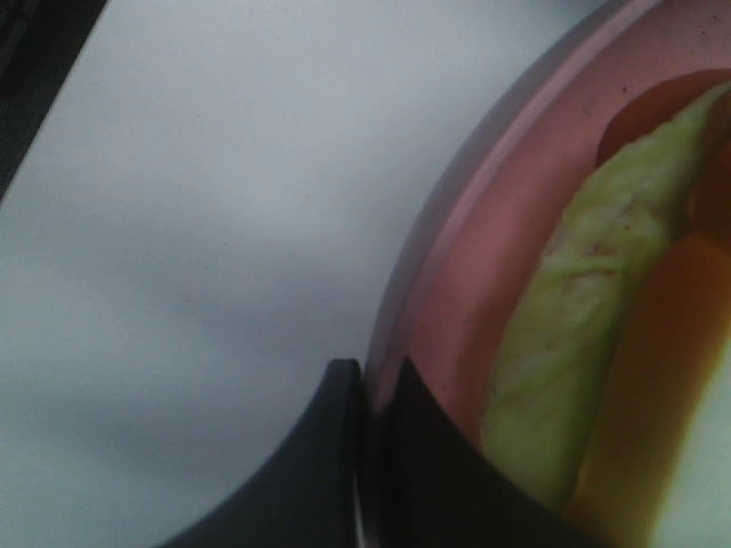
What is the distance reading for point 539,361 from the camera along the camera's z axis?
4.68 inches

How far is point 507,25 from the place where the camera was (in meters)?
0.227

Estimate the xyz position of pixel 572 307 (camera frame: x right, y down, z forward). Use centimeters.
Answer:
(4.3, 1.1, 11.8)

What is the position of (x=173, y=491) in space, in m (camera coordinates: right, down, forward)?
(-0.082, 0.101, 0.244)

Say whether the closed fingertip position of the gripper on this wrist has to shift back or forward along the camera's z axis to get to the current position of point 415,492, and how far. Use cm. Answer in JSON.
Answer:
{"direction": "back", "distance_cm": 4.9}

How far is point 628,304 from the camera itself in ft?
0.384

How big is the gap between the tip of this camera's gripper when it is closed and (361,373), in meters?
0.016

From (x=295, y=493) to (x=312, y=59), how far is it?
176mm

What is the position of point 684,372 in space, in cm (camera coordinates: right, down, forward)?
(6.0, 2.2, 10.8)

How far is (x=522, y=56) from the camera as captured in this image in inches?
9.11

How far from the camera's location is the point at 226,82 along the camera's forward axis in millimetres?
209

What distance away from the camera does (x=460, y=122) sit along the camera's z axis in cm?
23.3

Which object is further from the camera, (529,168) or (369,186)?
(369,186)

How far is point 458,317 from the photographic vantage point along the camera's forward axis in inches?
4.73

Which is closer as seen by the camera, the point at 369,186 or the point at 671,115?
the point at 671,115

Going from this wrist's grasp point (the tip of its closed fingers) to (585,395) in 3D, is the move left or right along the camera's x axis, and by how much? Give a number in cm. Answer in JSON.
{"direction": "right", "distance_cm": 4.5}

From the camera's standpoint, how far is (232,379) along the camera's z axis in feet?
0.781

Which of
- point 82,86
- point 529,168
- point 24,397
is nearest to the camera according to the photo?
point 529,168

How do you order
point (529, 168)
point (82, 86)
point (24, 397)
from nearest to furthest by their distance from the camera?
point (529, 168), point (82, 86), point (24, 397)

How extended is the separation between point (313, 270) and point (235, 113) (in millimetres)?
68

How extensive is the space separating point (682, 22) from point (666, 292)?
5.4 cm

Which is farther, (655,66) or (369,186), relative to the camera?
(369,186)

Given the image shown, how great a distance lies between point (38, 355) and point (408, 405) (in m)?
0.180

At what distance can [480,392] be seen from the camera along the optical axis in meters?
0.125

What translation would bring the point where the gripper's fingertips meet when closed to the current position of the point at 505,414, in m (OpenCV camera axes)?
(0.029, 0.003, 0.000)

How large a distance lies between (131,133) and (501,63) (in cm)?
14.5
